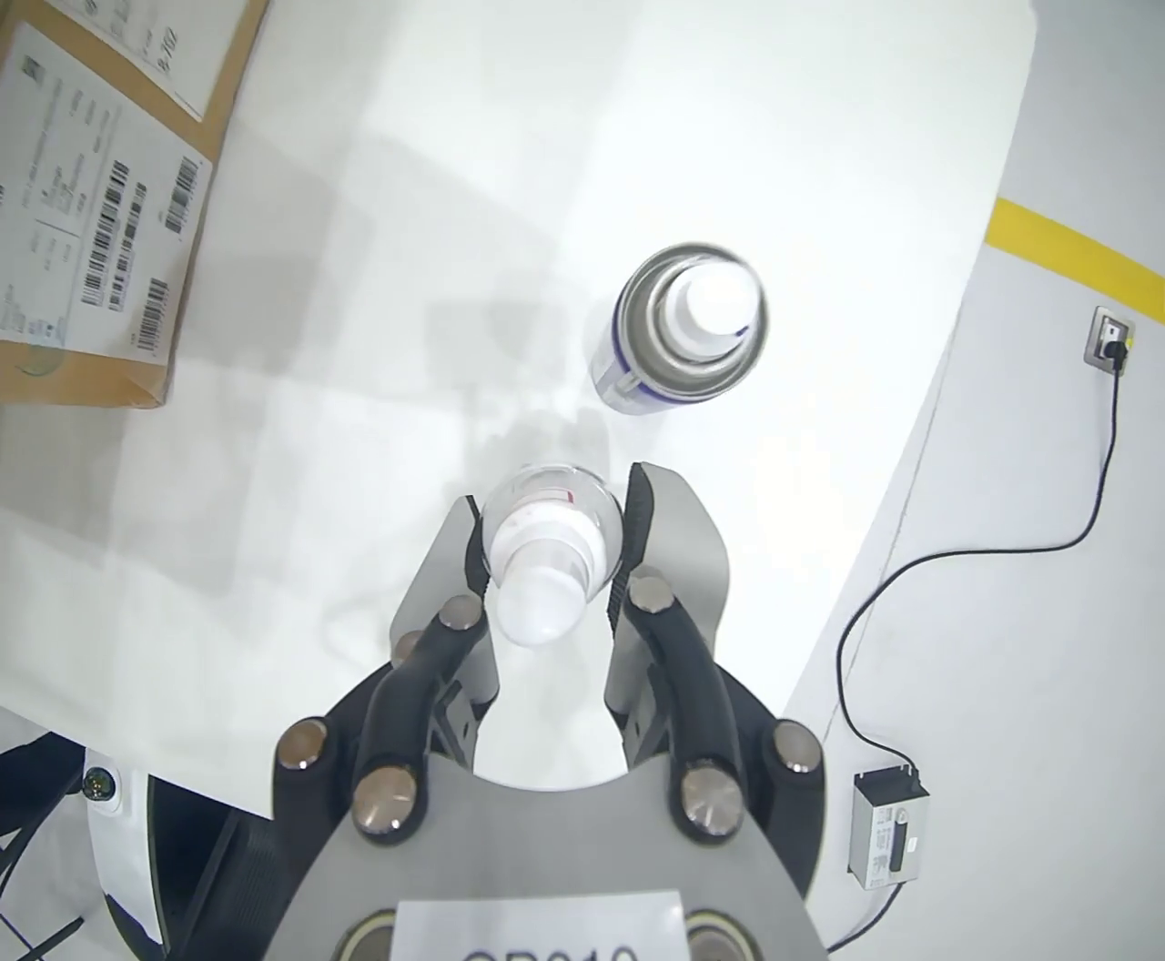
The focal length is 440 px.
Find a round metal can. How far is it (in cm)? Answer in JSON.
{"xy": [687, 334], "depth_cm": 10.9}
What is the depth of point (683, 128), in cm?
20.0
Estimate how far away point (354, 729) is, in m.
0.08
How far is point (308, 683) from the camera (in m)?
0.24
